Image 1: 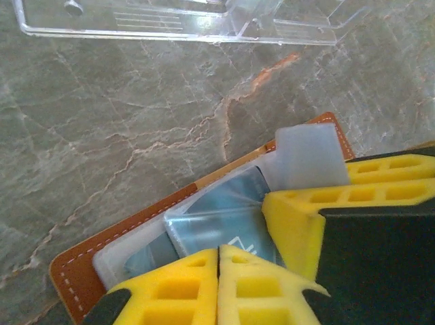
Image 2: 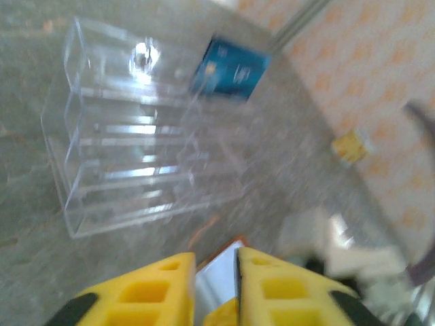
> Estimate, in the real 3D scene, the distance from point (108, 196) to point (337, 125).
Measured point to point, point (108, 196) and point (337, 125) are 0.697 m apart.
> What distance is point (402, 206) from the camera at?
The image puts point (402, 206) at a depth of 0.640 m.
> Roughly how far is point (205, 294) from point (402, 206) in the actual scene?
A string stretched from point (205, 294) to point (402, 206) would measure 0.625 m.
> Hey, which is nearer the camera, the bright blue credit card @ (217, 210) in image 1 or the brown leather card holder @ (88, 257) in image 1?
Weighing the bright blue credit card @ (217, 210) in image 1 against the brown leather card holder @ (88, 257) in image 1 for camera distance, the nearer is the brown leather card holder.
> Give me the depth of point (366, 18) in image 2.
Relative to the camera, point (366, 18) in image 2 sits at a depth of 0.690 m.
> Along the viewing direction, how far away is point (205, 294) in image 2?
The distance between the lens and point (205, 294) in image 2 is 0.221 m.
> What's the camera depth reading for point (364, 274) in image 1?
The image puts point (364, 274) in image 1 at a depth of 0.077 m.
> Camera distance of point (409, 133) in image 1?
The depth of point (409, 133) in image 1 is 0.227 m.
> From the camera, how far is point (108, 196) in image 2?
Point (108, 196) in image 2 appears at a camera distance of 0.217 m.
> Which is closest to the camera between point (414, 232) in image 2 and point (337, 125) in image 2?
Between point (414, 232) in image 2 and point (337, 125) in image 2, the one closer to the camera is point (414, 232) in image 2.
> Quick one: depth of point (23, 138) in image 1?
The depth of point (23, 138) in image 1 is 0.087 m.
